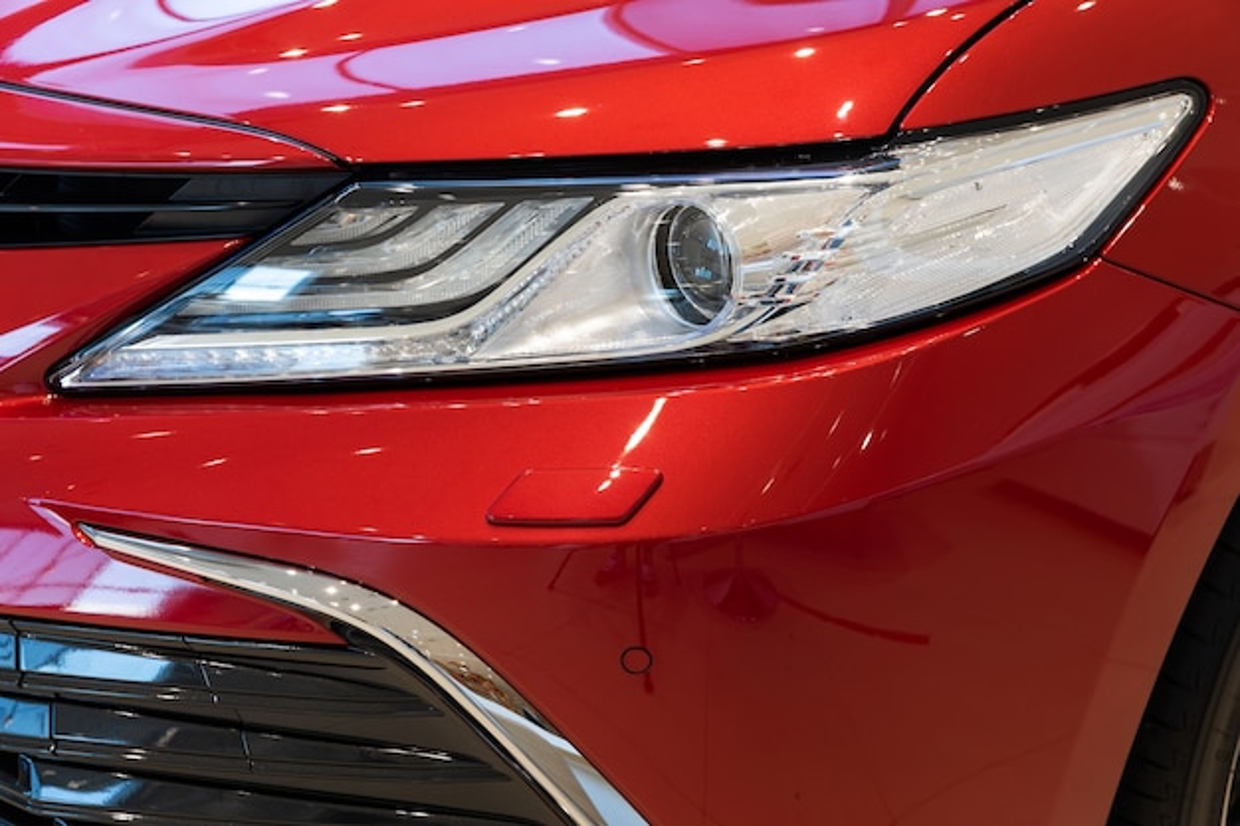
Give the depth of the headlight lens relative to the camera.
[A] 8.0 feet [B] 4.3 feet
B

